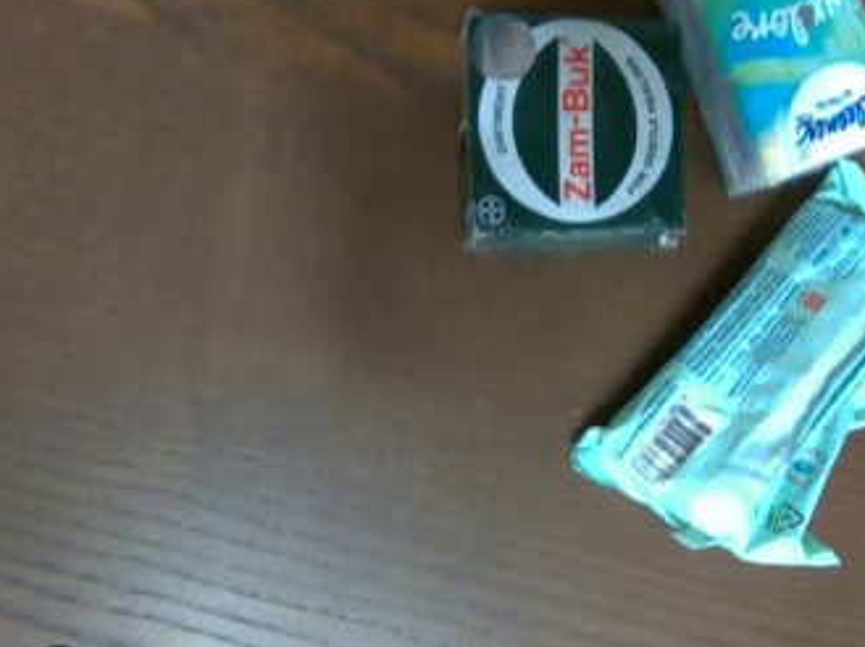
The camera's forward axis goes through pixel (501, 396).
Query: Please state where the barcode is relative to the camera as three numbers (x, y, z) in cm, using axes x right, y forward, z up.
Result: [5.2, 24.4, -1.0]
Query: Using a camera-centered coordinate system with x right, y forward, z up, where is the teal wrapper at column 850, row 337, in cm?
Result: [9.8, 24.1, 1.7]
